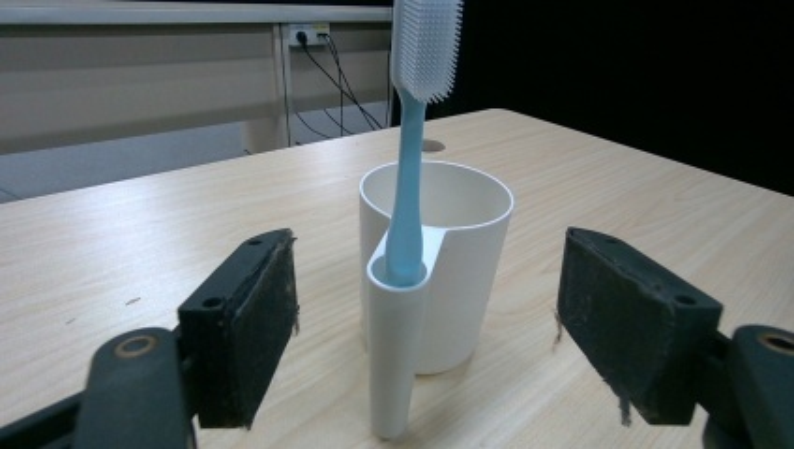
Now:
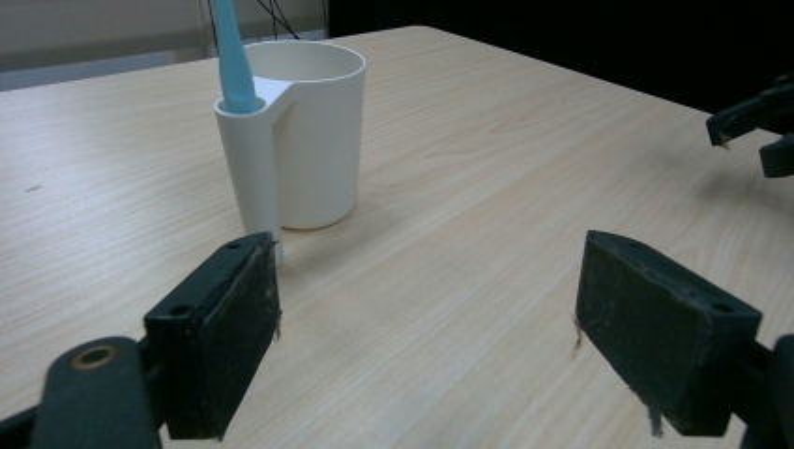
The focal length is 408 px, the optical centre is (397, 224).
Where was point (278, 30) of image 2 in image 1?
[344, 102]
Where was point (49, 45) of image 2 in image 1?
[146, 119]
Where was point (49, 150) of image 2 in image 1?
[149, 253]
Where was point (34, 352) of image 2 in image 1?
out of view
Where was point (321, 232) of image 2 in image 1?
[441, 379]
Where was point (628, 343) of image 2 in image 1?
on the gripper
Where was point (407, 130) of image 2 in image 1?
[512, 235]
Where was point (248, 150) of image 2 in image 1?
[402, 324]
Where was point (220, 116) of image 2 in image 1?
[377, 288]
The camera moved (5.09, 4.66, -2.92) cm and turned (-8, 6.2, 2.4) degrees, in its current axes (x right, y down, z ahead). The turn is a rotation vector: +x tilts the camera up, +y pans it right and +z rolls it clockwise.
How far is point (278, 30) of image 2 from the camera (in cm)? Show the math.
Same point in image 1: (344, 102)
Lens distortion: small
Without the rotation = (344, 102) rotated by (8, -6.2, -2.4) degrees = (287, 37)
Shift in x = 287 - 278 = 9 px, too small to triangulate
Depth by eye ≈ 141.6 cm
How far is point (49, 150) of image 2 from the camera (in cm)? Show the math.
Same point in image 1: (149, 253)
Lens distortion: small
Without the rotation = (149, 253) rotated by (8, -6.2, -2.4) degrees = (85, 208)
Shift in y = 208 - 150 = 58 px
Pixels from centre = 208 - 224 = -16 px
Depth = (focal length · move down - pixels from centre · move ahead) / shift = (408 · 4.66 - (-16) · (-2.92)) / 58 = (1901.28 - 46.72) / 58 = 1854.56 / 58 = 32.0 cm
